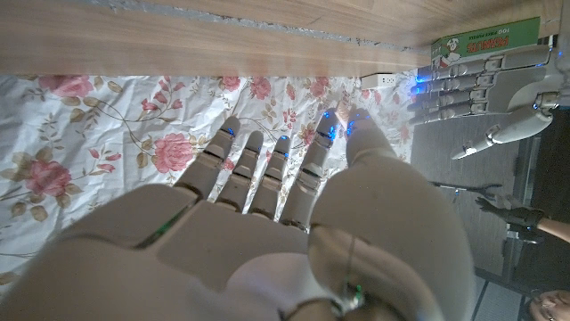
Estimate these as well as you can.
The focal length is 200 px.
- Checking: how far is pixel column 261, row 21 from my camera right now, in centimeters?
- 24 centimeters.
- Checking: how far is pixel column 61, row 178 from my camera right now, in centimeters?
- 35 centimeters.
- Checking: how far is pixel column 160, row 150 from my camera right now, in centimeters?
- 43 centimeters.
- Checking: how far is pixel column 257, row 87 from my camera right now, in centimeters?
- 54 centimeters.
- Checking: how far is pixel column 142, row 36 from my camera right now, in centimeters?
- 24 centimeters.
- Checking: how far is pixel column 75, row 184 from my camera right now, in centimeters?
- 36 centimeters.
